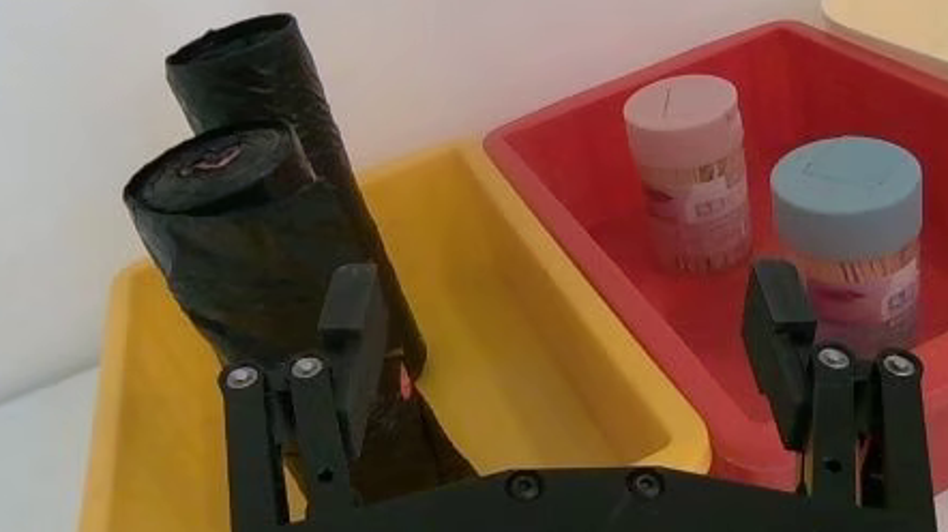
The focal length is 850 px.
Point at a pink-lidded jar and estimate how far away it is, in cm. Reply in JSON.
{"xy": [683, 121], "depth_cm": 35.6}
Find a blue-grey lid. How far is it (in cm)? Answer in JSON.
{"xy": [846, 194], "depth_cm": 28.7}
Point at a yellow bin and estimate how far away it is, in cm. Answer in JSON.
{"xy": [535, 378], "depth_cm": 37.2}
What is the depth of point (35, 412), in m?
0.413
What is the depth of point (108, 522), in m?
0.268
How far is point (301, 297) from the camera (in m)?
0.234
